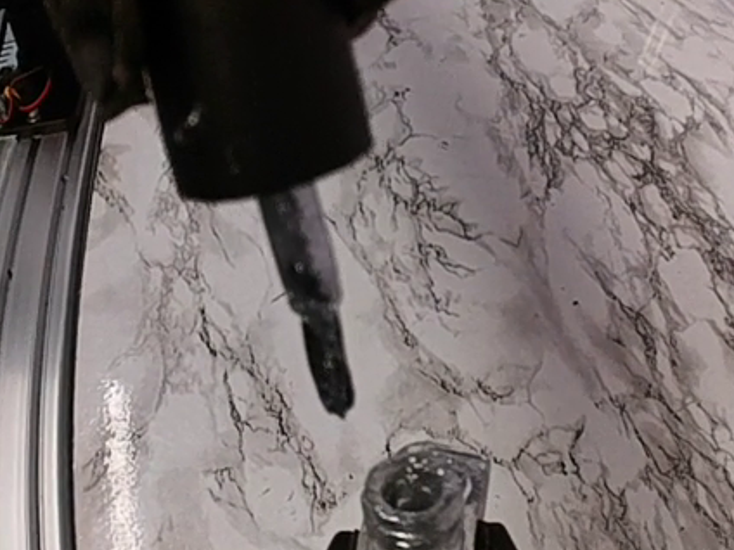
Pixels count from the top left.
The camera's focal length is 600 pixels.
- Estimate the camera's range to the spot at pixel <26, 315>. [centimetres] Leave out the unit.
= 30.2
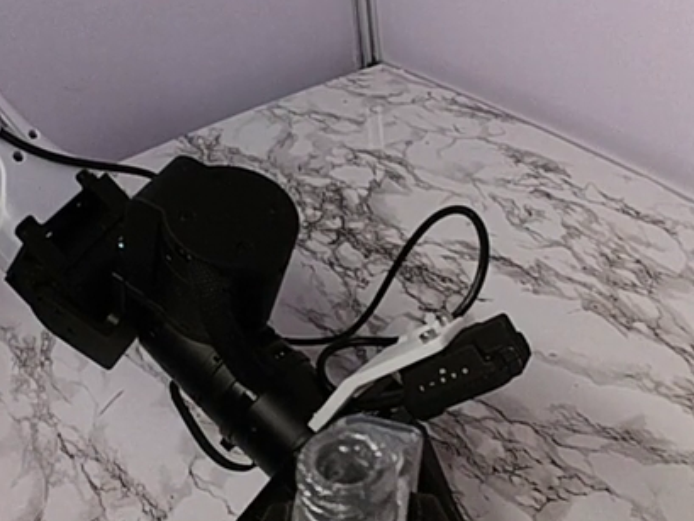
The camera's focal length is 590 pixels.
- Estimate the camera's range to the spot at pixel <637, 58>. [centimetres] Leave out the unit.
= 57.7
